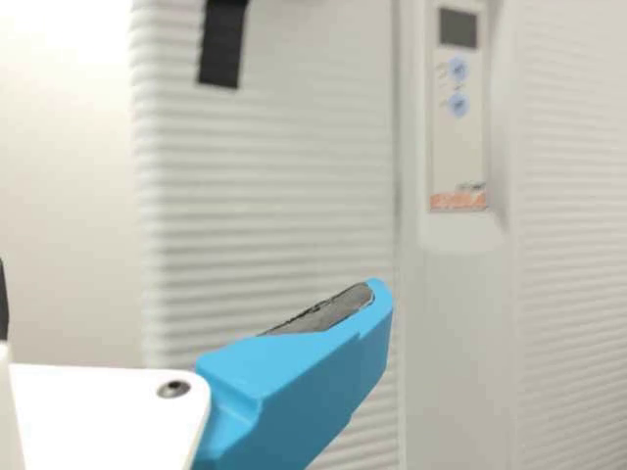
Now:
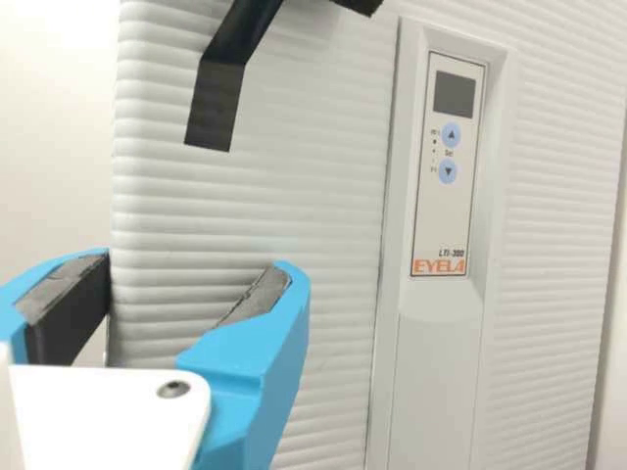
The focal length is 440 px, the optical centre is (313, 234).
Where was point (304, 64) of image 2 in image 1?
out of view
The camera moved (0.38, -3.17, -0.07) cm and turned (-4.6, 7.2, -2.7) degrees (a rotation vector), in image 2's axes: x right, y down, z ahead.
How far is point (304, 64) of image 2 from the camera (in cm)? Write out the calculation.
Match in image 1: out of view, so can't triangulate
Depth by eye: about 12.3 cm
